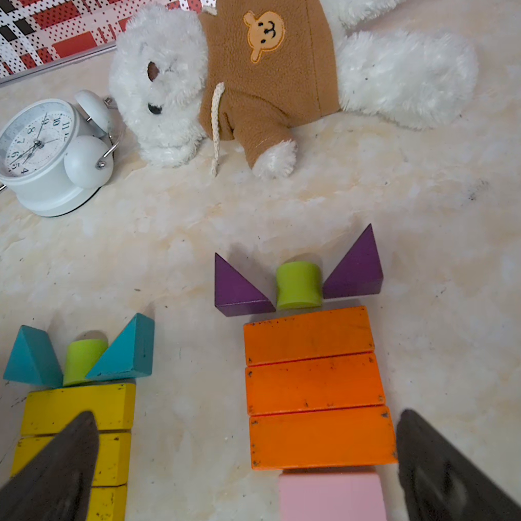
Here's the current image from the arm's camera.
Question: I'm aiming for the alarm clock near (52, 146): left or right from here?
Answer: left

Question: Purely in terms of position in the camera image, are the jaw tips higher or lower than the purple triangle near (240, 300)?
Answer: lower

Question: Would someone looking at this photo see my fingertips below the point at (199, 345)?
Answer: yes

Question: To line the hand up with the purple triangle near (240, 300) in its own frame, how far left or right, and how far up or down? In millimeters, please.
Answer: 2 millimeters left; 62 millimeters down

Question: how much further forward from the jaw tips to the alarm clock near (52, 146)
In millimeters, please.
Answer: about 294 millimeters

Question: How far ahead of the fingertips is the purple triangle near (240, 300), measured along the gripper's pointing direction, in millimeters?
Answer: about 145 millimeters

